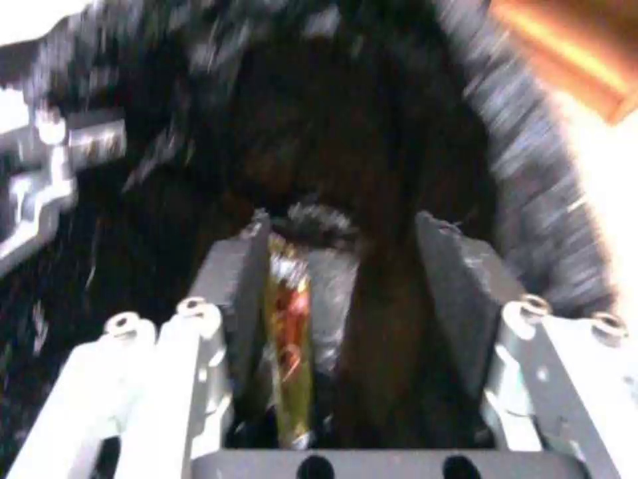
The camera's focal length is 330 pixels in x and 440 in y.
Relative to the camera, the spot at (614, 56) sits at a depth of 681 millimeters.
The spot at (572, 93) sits 709 millimeters from the camera.
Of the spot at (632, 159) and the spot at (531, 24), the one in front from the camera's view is the spot at (632, 159).
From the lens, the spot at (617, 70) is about 670 millimeters away.
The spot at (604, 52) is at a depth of 683 millimeters.
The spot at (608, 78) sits 666 millimeters from the camera.
